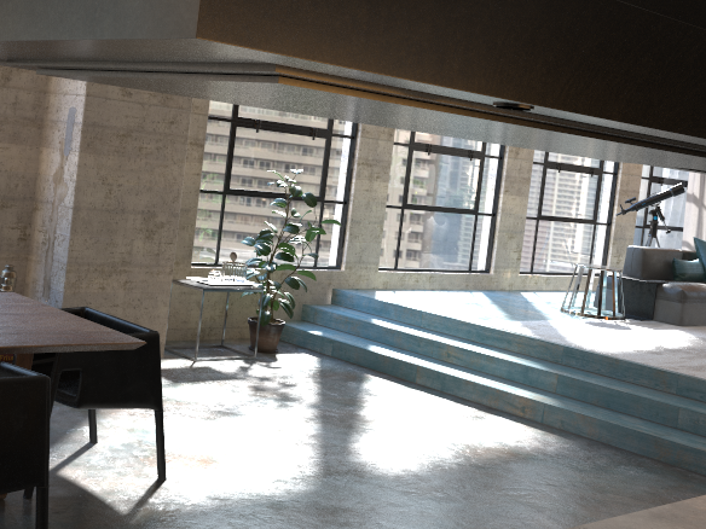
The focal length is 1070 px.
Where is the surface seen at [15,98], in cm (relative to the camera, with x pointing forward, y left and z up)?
(764, 246, 121)

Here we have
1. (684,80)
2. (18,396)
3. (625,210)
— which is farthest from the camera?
(625,210)

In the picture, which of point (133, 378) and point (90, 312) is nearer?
point (133, 378)

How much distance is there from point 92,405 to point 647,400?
402 cm

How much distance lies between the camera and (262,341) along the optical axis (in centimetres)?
890

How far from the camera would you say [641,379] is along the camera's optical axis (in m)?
7.82

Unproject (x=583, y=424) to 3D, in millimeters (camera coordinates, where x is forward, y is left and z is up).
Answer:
(7336, -1536, -1065)

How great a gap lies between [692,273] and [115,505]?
313 inches

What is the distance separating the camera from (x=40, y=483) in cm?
390

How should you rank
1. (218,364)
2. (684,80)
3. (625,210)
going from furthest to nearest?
(625,210), (218,364), (684,80)

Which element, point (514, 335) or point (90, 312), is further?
point (514, 335)

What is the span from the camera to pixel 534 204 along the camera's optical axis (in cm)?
1223

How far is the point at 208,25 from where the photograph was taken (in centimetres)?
56

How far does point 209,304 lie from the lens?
30.1 feet

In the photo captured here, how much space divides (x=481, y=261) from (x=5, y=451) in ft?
27.4

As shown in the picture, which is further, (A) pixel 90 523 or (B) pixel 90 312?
(B) pixel 90 312

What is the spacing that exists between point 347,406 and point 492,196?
193 inches

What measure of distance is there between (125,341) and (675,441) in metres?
3.80

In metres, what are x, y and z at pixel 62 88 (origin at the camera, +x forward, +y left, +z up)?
(7.64, 2.11, 1.28)

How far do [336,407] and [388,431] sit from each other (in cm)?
59

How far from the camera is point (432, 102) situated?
0.81 meters

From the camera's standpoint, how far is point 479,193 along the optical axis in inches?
454

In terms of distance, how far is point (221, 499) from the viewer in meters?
5.12
